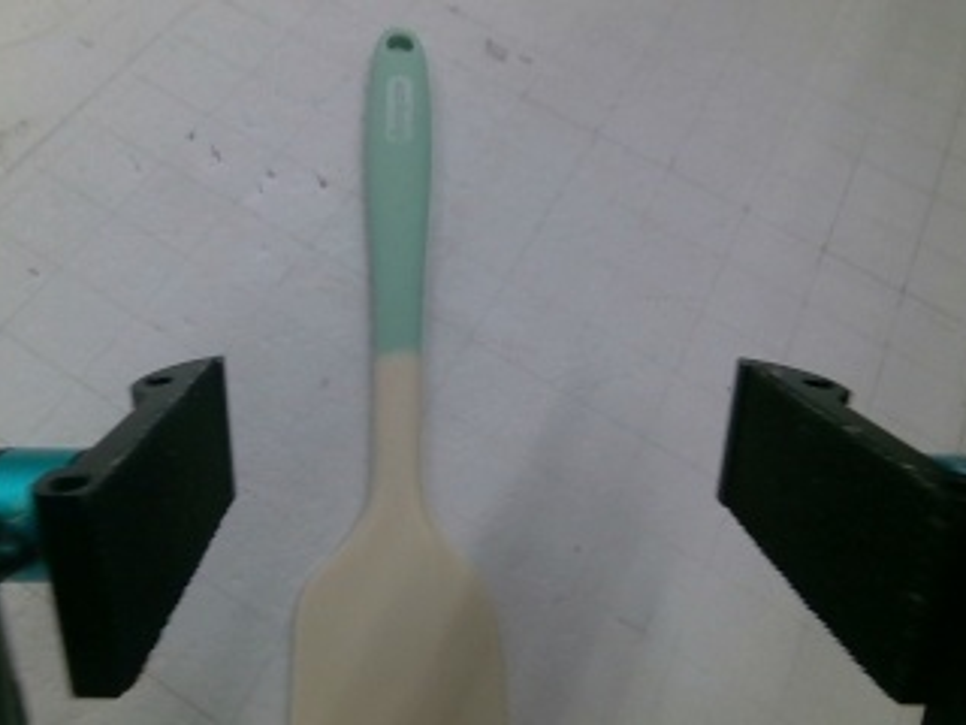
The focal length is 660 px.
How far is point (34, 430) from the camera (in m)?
0.145
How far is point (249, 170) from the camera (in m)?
0.177
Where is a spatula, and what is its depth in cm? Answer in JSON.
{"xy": [396, 650], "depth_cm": 13.4}
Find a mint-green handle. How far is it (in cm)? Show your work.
Pixel: (396, 98)
Edges: (366, 191), (427, 191)
Size in pixels = 427 - 366 = 61 px
Physical size ≈ 1.6 cm
Depth = focal length · physical size / size in pixels = 660 · 1.6 / 61 = 17.3 cm
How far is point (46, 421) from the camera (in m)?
0.146
